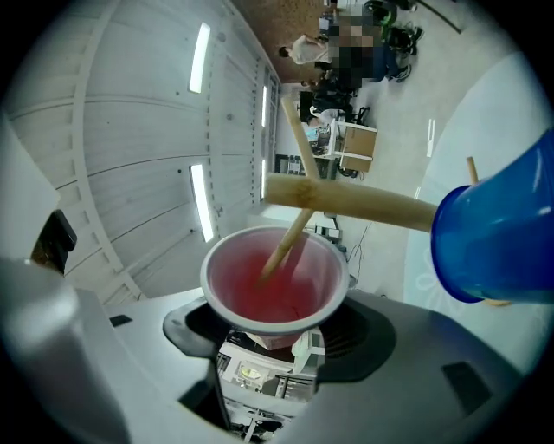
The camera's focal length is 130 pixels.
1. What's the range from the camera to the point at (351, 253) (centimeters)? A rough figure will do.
236 centimeters.
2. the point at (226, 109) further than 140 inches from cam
No.
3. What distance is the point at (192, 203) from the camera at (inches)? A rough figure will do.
81 inches.
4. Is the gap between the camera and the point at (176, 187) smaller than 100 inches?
Yes.
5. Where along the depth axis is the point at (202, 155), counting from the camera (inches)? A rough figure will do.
80 inches.
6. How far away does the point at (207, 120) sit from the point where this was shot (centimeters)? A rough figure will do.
187 centimeters.
